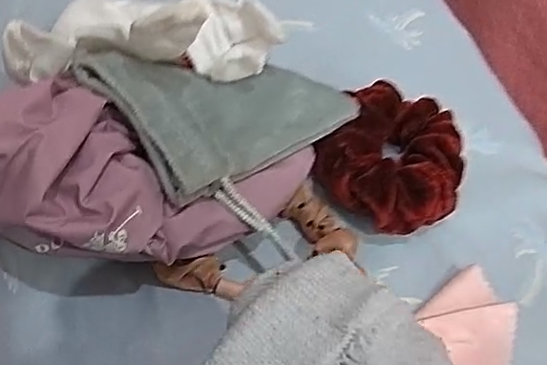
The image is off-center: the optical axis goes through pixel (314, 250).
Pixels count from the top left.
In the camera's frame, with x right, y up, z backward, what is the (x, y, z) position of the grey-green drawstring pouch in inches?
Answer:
(-1.5, 1.5, -8.1)
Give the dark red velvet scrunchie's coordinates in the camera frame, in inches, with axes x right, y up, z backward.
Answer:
(1.0, 1.1, -9.3)
